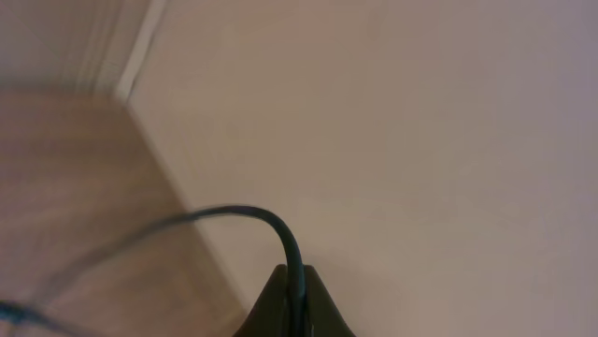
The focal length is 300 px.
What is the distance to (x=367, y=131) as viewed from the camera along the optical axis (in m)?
0.25

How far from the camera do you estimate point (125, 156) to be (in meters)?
0.43

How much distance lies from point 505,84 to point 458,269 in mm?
135

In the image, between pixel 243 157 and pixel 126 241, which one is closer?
pixel 243 157

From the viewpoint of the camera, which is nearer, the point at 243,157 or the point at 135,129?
the point at 243,157

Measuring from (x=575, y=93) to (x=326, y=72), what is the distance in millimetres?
170

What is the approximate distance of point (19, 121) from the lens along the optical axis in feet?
1.21

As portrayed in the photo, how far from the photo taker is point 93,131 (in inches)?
16.78

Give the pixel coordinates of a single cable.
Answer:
(250, 211)

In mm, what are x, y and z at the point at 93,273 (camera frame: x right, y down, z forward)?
(-213, 112, 316)

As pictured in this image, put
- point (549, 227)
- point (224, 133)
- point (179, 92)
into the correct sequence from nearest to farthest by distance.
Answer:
1. point (549, 227)
2. point (224, 133)
3. point (179, 92)

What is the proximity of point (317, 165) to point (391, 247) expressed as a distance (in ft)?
0.32

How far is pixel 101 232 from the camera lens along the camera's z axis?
1.138ft

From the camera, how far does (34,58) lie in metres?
0.38

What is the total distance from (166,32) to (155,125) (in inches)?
4.90

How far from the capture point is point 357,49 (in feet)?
0.82

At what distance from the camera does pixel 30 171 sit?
1.118 ft

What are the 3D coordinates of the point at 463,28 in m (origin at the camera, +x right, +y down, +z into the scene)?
(0.116, -0.096, 0.207)
